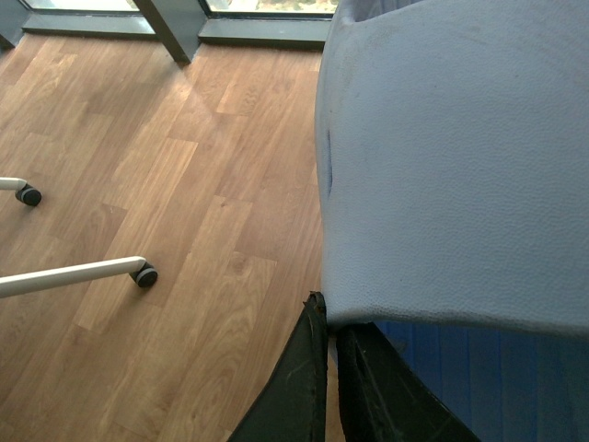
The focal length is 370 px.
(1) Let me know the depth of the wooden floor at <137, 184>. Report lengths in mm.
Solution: Approximately 899 mm
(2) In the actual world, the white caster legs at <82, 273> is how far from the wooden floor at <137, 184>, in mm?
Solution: Approximately 335 mm
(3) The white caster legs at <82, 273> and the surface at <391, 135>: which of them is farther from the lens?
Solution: The white caster legs at <82, 273>
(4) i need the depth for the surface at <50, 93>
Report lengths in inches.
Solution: Approximately 45.2 in
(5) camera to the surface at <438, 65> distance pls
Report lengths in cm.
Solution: Approximately 8.0 cm
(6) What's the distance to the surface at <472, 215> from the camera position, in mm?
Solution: Approximately 66 mm
